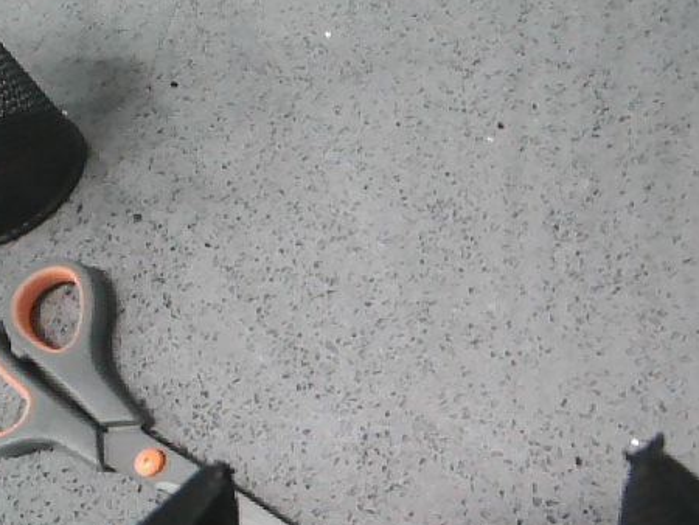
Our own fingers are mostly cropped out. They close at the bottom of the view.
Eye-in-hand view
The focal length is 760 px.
1. How far is the fingertip position from the scissors? (in centimeters)
Distance from the fingertips to the scissors: 21.7 cm.
